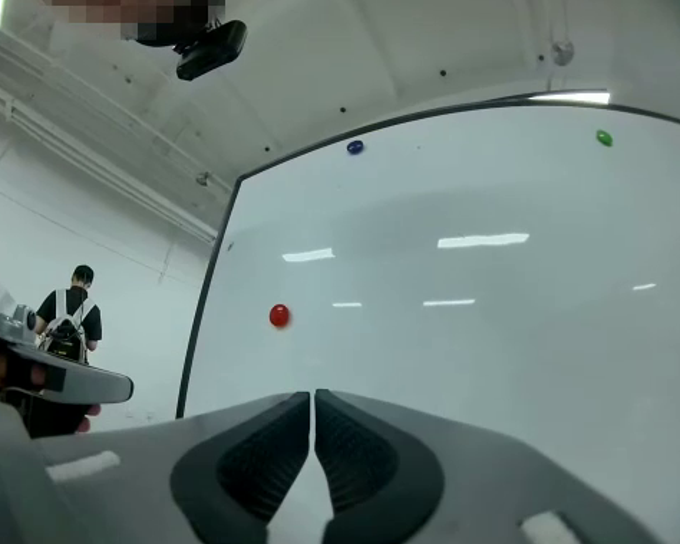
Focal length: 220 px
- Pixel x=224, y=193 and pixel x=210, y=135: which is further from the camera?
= pixel x=224, y=193
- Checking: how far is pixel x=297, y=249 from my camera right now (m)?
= 0.31
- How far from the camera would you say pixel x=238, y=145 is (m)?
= 2.18
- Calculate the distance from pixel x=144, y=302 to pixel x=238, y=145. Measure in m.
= 2.17
